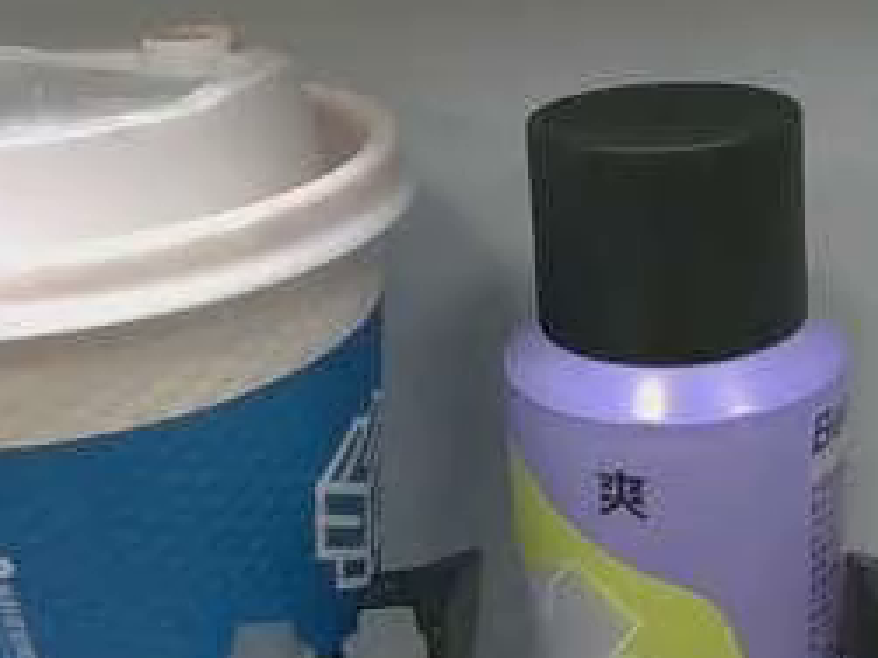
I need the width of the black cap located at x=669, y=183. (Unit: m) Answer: 0.033m.
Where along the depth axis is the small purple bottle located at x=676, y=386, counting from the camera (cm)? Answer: 16.4cm.
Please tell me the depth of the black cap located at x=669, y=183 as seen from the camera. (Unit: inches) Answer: 6.3in.
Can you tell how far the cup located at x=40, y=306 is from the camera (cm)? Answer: 14.3cm.
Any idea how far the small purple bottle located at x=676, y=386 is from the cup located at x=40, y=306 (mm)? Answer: 72mm.
